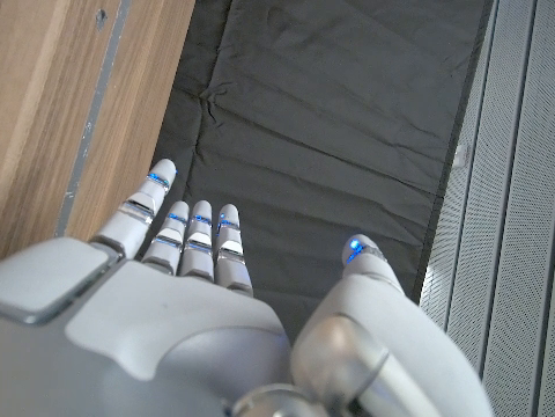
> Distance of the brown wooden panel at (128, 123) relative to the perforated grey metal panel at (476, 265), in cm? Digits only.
170.1
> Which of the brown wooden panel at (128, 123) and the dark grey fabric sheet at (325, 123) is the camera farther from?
dark grey fabric sheet
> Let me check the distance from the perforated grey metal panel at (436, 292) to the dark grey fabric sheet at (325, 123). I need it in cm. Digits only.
133.6
